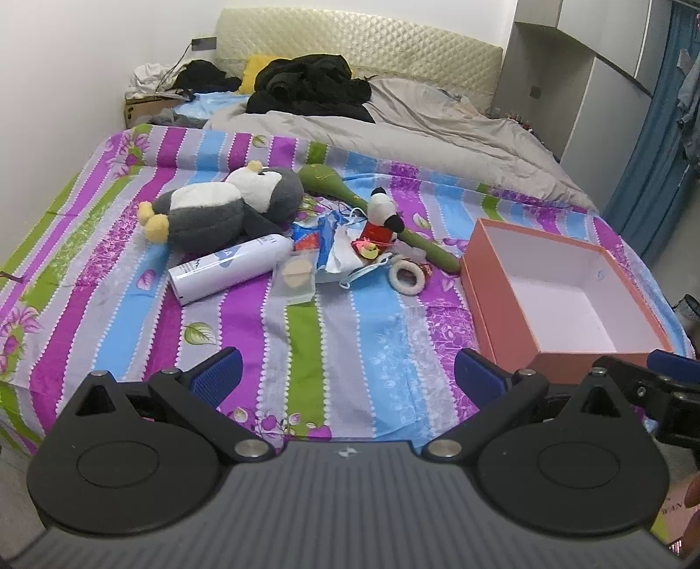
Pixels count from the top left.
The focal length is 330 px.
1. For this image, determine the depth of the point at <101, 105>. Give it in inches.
44.4
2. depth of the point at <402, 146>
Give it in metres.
0.849
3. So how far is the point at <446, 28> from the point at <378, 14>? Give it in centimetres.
45.0
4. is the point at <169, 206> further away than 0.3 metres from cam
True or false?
true
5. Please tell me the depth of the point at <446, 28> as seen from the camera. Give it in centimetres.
160.8
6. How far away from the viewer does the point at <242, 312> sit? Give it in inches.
17.7
